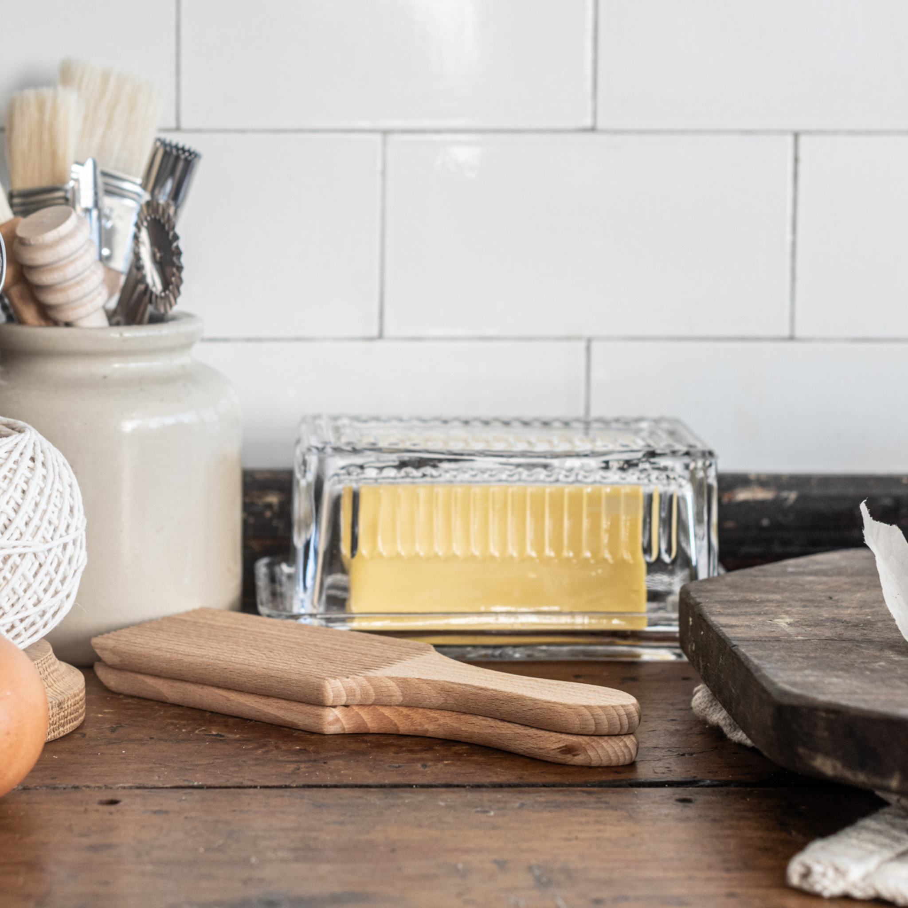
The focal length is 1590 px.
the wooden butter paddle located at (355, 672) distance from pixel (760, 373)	29 centimeters
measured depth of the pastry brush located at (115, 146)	66 centimeters
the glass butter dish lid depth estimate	63 centimeters
